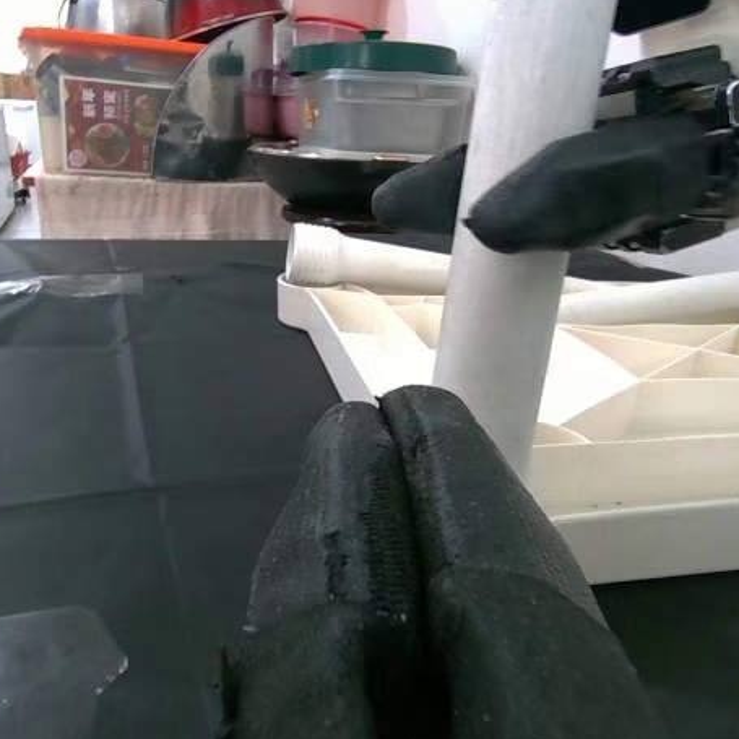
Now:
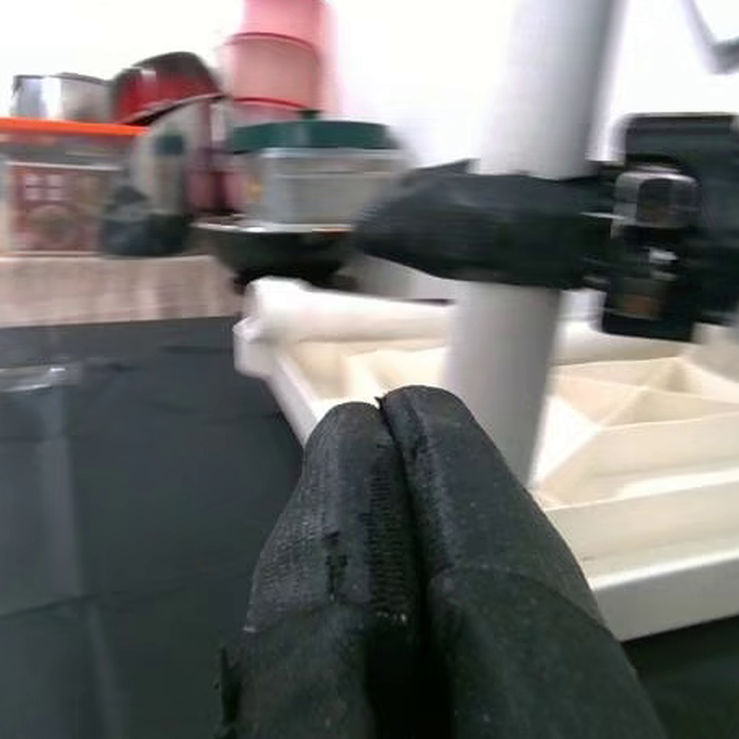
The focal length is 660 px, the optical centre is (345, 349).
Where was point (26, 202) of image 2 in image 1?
[81, 118]
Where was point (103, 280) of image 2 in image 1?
[155, 202]
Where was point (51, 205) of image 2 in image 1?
[105, 123]
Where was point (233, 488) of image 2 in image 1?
[296, 398]
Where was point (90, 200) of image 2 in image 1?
[144, 120]
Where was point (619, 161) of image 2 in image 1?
moved
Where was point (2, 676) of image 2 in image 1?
[79, 553]
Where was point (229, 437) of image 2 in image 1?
[291, 351]
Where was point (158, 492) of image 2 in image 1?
[222, 398]
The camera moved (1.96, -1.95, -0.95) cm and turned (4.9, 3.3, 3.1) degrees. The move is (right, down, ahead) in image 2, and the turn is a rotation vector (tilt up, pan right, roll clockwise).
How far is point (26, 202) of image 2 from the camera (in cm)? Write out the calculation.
In image 1: (81, 118)
Lens distortion: small
Without the rotation = (81, 118) rotated by (-4.9, -3.3, -3.1) degrees = (32, 190)
Shift in y = 190 - 202 = -12 px
Pixels from centre = 190 - 349 = -159 px
Depth = (focal length · move down - pixels from centre · move ahead) / shift = (660 · (-1.95) - (-159) · (-0.95)) / (-12) = (-1287 - 151.05) / (-12) = -1438.05 / (-12) = 119.8 cm
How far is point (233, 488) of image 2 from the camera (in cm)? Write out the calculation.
In image 1: (296, 398)
Lens distortion: small
Without the rotation = (296, 398) rotated by (-4.9, -3.3, -3.1) degrees = (261, 459)
Shift in y = 459 - 488 = -29 px
Pixels from centre = 459 - 349 = 110 px
Depth = (focal length · move down - pixels from centre · move ahead) / shift = (660 · (-1.95) - 110 · (-0.95)) / (-29) = (-1287 - (-104.5)) / (-29) = -1182.5 / (-29) = 40.8 cm
